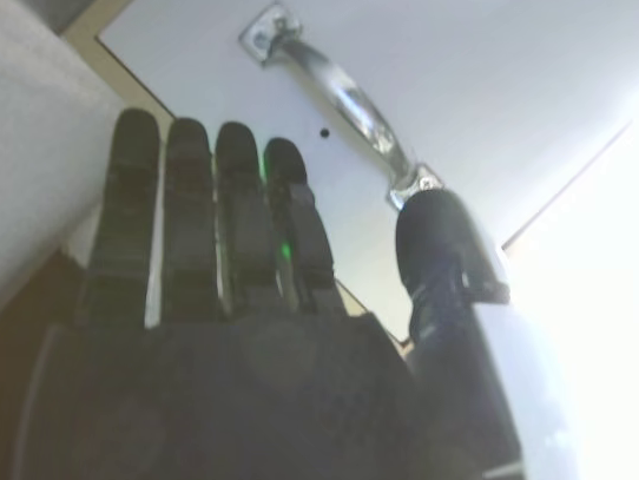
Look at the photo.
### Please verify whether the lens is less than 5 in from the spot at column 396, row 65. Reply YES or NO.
NO

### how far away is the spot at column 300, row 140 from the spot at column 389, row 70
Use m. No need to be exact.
0.06

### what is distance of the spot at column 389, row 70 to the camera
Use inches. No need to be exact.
8

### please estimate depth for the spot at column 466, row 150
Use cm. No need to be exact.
21

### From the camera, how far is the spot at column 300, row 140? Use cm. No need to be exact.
21

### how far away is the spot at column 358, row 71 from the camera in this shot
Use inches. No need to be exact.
8

